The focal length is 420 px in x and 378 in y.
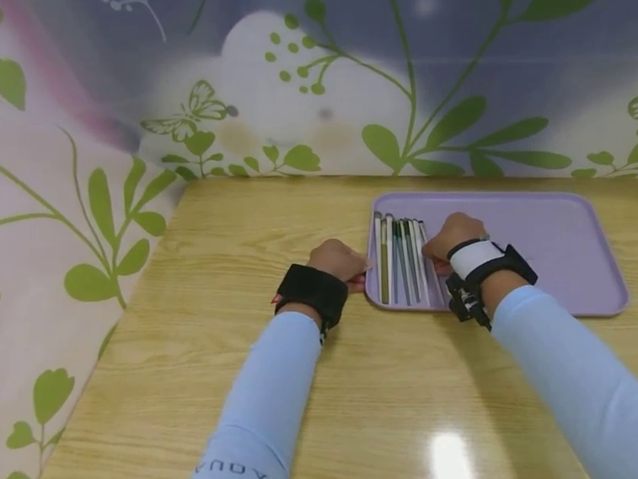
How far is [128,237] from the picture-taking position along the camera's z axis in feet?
1.844

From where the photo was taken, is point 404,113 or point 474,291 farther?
point 404,113

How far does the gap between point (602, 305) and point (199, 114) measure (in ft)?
1.894

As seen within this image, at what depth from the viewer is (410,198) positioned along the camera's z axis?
2.042ft

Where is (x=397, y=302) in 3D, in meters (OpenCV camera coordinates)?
(0.096, 0.085, 0.506)

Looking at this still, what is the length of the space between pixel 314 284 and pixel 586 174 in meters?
0.447

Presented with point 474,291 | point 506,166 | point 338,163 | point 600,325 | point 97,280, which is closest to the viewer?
point 474,291

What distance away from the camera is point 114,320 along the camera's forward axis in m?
0.544

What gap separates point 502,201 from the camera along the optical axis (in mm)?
595

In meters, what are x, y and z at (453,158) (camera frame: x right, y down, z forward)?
(0.186, -0.124, 0.576)

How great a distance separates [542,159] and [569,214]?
0.092 meters

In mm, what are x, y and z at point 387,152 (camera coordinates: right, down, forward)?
(97, -135, 589)

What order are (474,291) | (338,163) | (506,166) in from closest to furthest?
(474,291) → (506,166) → (338,163)

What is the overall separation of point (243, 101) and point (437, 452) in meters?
0.515

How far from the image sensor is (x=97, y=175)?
0.509 metres

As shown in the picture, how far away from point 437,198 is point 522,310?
1.024 feet

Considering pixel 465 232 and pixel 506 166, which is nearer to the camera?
pixel 465 232

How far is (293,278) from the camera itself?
0.412 m

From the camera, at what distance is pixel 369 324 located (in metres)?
0.493

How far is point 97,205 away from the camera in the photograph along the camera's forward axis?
0.514 m

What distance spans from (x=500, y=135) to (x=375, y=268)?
245mm

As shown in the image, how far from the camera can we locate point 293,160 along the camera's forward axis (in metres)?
0.644
